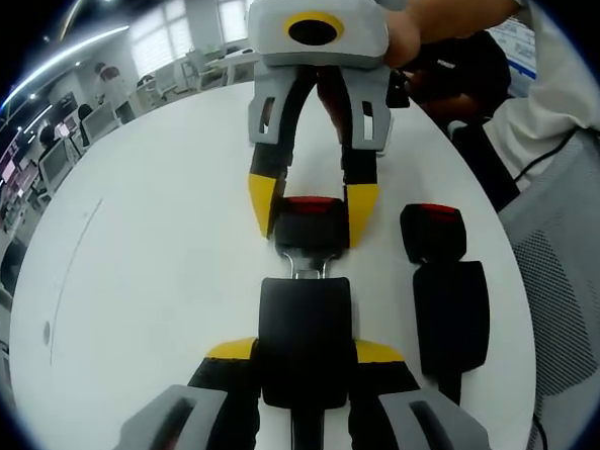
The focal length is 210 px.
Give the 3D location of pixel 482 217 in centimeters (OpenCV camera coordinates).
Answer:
(20.0, -1.1, 17.3)

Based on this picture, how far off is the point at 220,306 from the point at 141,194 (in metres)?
0.21

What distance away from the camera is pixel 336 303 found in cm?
10.3

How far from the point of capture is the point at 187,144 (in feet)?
0.96

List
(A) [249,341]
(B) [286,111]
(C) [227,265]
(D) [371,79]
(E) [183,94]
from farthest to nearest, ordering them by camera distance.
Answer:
1. (E) [183,94]
2. (C) [227,265]
3. (B) [286,111]
4. (D) [371,79]
5. (A) [249,341]

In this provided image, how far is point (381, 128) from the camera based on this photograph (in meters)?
0.12

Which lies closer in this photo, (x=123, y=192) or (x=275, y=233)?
(x=275, y=233)

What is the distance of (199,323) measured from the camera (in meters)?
0.13

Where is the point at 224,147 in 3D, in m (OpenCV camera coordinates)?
(-0.104, -0.108, 0.268)

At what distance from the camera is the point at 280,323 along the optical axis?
98mm

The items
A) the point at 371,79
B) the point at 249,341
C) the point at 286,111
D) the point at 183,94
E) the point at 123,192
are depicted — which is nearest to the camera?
the point at 249,341

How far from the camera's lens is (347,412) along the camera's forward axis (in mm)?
92

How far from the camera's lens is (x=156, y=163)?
0.892 feet

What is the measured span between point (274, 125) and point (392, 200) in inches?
4.98

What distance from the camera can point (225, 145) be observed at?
270mm

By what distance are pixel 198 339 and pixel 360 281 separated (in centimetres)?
12.6

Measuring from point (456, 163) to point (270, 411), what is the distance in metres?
0.34

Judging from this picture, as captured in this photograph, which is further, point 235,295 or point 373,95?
point 235,295

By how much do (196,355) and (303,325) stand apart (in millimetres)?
89

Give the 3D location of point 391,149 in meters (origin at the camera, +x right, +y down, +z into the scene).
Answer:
(0.115, -0.098, 0.243)

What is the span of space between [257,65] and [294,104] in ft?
0.14

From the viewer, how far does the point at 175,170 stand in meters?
0.25

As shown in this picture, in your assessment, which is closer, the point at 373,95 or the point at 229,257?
the point at 373,95
